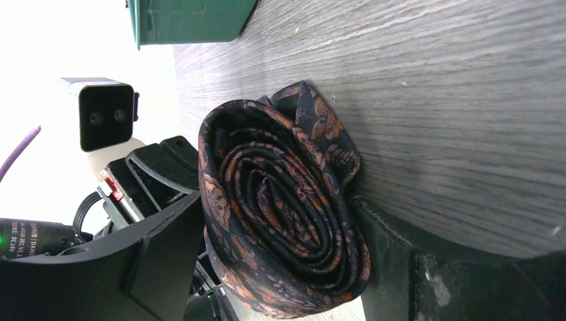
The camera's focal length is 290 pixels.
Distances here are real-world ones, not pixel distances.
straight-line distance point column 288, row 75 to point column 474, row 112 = 118 mm
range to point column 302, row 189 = 117 mm
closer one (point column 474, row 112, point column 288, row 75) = point column 474, row 112
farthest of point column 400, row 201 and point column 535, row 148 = point column 400, row 201
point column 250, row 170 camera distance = 121 mm
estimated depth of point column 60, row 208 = 617 mm
